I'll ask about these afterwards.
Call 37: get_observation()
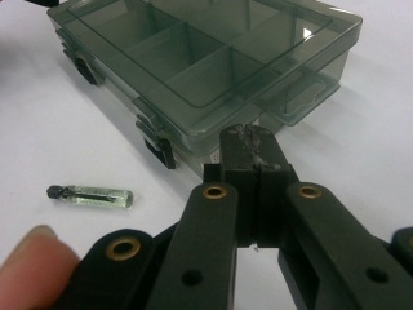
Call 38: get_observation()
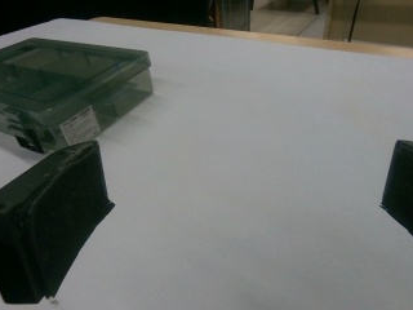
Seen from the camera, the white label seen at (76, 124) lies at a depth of ten inches.
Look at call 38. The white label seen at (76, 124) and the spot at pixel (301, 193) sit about eight inches from each other.
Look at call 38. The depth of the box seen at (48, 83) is eleven inches.
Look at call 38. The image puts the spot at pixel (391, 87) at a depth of twelve inches.
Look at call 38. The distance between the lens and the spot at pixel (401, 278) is six inches.
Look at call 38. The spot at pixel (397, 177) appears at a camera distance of three inches.
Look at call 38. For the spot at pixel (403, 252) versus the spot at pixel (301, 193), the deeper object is the spot at pixel (301, 193).
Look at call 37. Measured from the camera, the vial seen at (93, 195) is six inches away.
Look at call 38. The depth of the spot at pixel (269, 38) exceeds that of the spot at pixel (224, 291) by fourteen inches.
